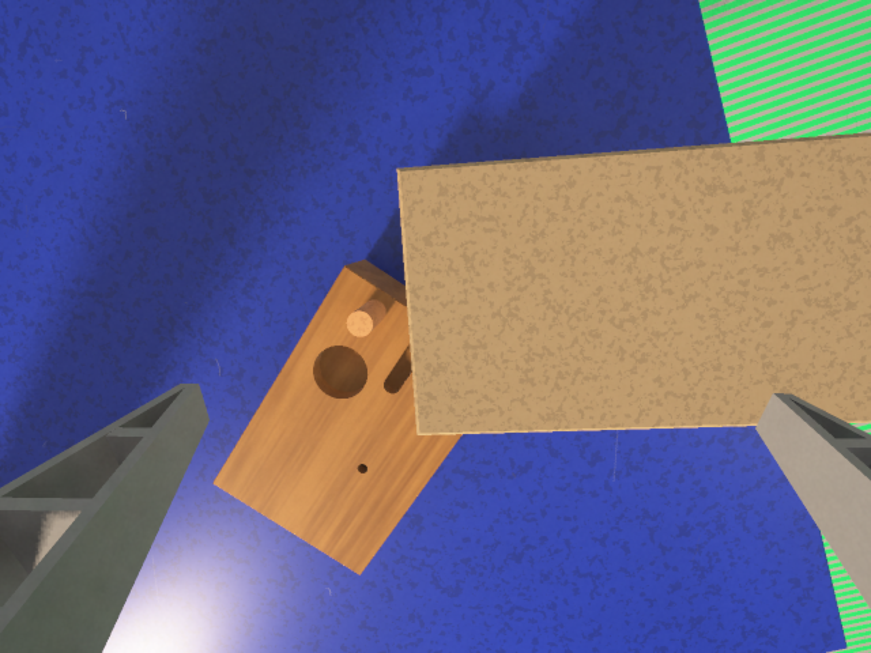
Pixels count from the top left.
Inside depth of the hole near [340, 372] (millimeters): 12 mm
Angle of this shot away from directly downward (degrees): 12°
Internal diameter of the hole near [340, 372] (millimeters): 31 mm
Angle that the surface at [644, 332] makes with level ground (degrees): 0°
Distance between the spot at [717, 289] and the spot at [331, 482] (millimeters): 241 mm
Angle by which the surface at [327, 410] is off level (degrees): 0°
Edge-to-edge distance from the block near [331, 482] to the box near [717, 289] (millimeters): 8 mm
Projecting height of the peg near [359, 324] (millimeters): 35 mm
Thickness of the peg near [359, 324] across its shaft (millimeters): 12 mm
